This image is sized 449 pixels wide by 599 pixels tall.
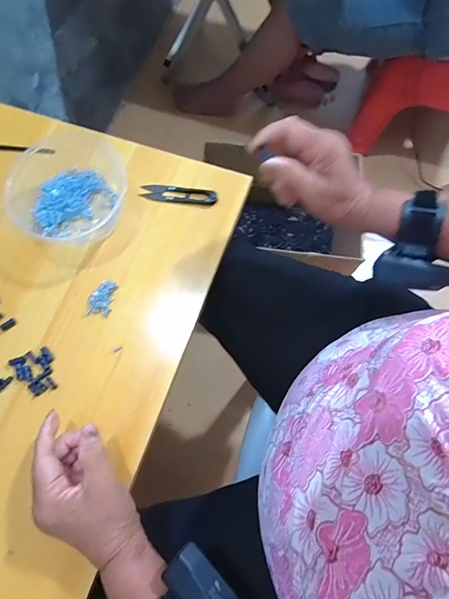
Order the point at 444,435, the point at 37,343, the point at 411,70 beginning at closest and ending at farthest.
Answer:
1. the point at 444,435
2. the point at 37,343
3. the point at 411,70

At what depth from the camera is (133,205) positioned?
475mm

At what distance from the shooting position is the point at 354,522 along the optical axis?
0.717 ft

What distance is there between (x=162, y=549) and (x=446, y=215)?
0.420 metres

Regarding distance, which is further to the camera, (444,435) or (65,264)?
(65,264)

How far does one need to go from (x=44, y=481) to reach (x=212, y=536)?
18.3 cm

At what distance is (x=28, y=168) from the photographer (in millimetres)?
494

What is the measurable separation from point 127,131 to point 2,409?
3.103ft

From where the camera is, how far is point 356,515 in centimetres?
21.9

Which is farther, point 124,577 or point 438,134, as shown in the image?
point 438,134

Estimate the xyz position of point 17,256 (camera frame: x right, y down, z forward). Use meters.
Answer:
(-0.261, -0.054, 0.453)

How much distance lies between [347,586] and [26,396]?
363mm

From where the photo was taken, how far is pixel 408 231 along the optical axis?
1.124ft

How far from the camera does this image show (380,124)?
0.916 meters

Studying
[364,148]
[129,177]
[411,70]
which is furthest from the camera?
[364,148]

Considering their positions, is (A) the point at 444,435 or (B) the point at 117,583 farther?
(B) the point at 117,583

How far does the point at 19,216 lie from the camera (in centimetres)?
44.7

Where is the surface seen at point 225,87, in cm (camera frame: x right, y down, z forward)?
(0.4, -64.7, 109.7)

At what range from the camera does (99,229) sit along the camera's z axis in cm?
45.9

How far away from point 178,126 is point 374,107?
55.8 cm

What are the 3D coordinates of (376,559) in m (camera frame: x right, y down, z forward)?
(0.082, 0.140, 0.194)

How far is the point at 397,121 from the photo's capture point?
104.8cm

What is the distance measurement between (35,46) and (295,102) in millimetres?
722
